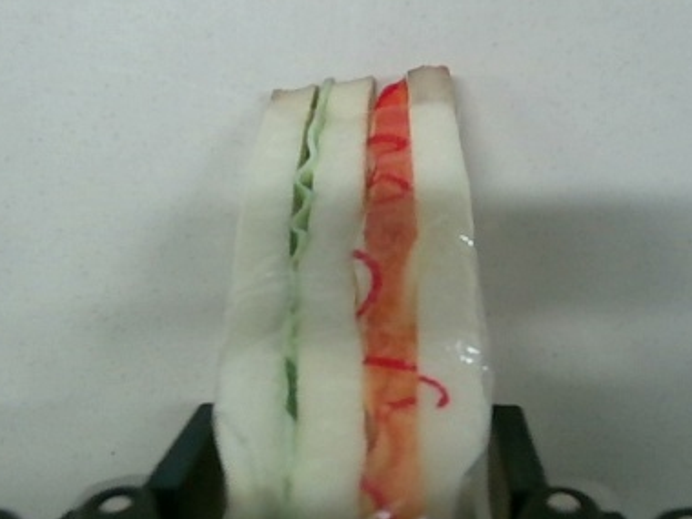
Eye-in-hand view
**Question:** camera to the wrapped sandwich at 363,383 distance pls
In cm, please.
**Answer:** 12.9 cm

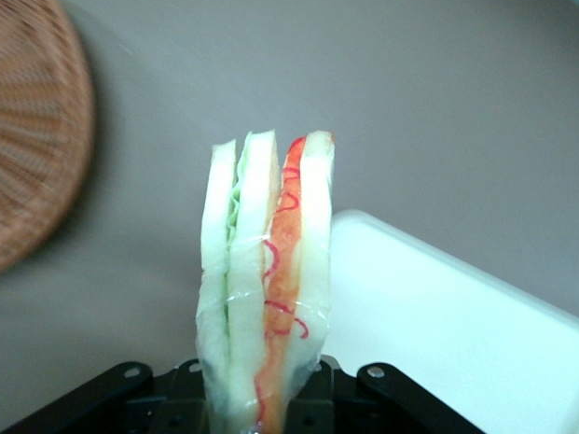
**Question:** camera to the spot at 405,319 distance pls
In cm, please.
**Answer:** 37.7 cm

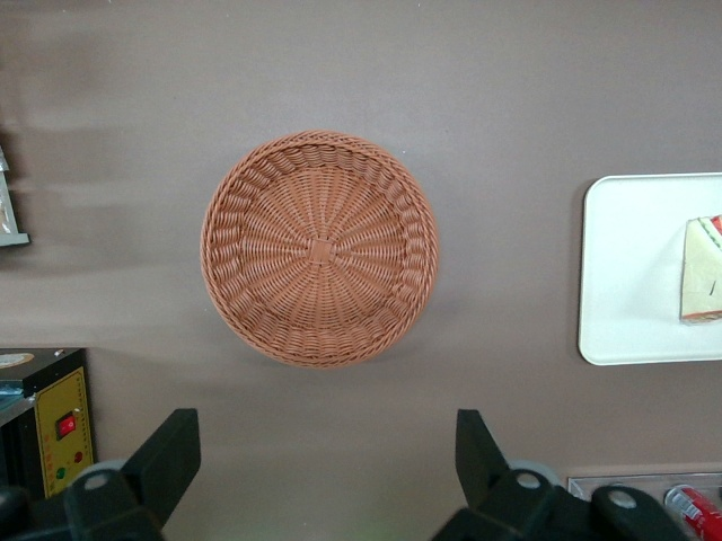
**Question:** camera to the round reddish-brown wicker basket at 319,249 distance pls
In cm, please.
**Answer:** 58.1 cm

